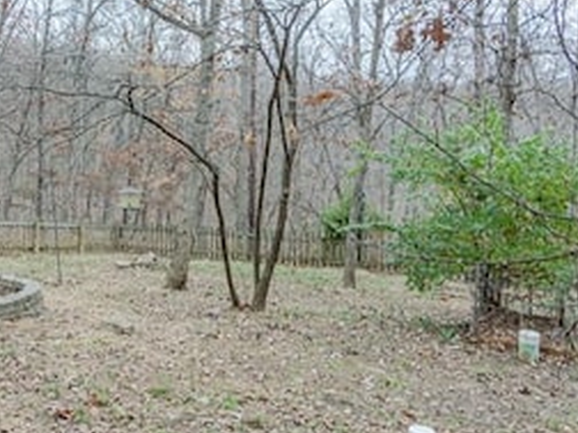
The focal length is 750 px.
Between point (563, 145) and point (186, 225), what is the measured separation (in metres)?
4.63

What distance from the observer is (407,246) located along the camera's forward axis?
7.85 meters

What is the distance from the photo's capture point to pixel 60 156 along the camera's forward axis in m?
20.1

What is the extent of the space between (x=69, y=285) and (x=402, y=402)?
5.62 metres

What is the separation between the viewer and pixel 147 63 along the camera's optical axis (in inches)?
642

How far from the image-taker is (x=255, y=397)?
5.06 meters

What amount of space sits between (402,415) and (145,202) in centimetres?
1549

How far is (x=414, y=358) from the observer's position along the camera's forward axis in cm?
682

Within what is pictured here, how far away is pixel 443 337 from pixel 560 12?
5.02 meters

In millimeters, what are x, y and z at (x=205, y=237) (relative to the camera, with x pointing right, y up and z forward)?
(-1909, -439, 16628)

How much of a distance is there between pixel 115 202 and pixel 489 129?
15.1 m

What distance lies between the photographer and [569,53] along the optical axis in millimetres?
3089

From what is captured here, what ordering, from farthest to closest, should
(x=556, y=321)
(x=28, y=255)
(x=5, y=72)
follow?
(x=5, y=72), (x=28, y=255), (x=556, y=321)

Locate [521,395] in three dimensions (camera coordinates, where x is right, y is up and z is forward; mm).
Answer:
(1642, -1271, 5998)

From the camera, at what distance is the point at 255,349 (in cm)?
646

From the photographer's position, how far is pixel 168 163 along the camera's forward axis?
1909 centimetres

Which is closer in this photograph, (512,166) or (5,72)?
(512,166)

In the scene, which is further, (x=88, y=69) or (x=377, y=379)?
(x=88, y=69)

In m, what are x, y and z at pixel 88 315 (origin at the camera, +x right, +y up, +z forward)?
(-2.02, -0.99, 7.40)

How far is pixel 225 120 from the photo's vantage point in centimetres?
2001

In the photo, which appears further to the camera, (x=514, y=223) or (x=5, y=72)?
(x=5, y=72)

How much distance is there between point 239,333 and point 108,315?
1.42 m

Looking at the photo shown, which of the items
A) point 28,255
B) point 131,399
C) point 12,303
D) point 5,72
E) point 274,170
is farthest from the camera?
point 274,170
